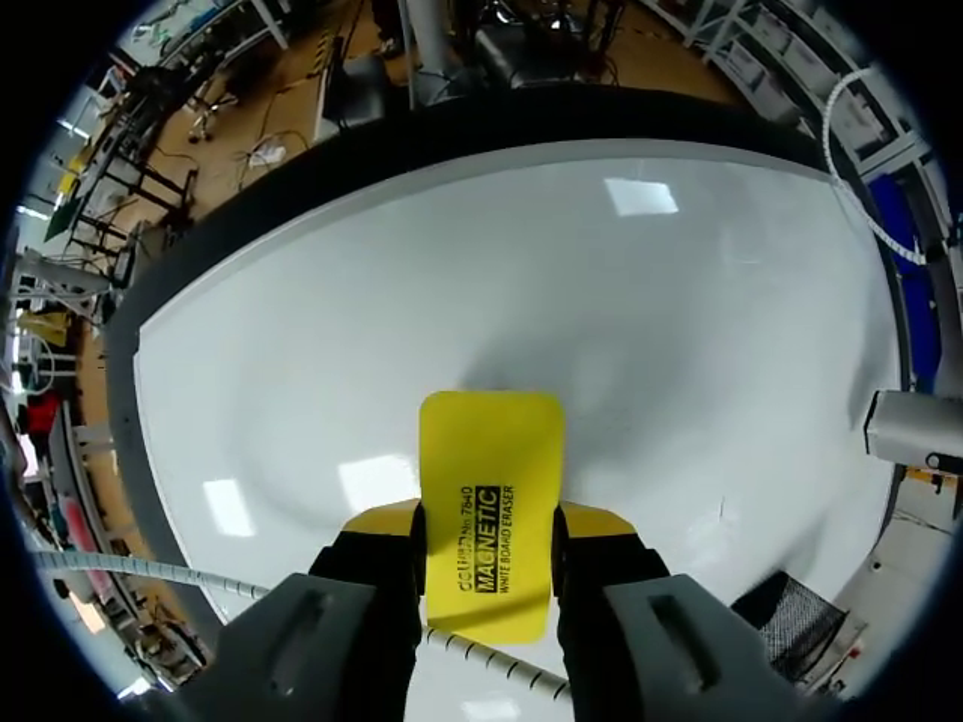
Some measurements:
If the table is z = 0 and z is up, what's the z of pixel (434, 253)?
0mm.
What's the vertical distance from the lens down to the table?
150mm.
